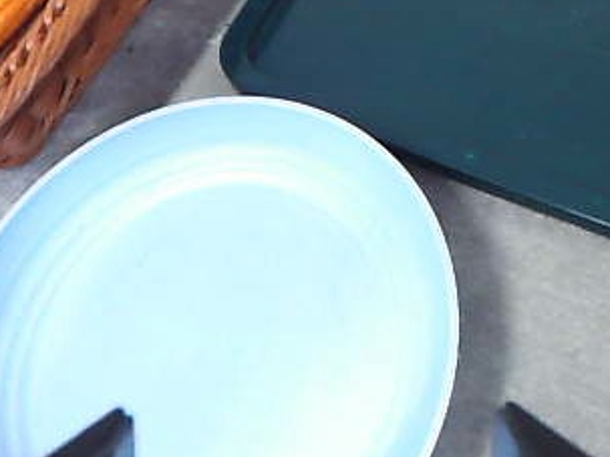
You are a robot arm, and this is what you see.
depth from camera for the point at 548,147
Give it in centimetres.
32.8 cm

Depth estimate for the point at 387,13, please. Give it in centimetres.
37.8 cm

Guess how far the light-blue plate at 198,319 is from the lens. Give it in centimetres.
34.6 cm

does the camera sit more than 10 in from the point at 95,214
Yes

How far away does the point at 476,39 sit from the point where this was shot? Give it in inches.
14.1 in

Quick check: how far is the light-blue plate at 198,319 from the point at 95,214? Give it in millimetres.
69 mm

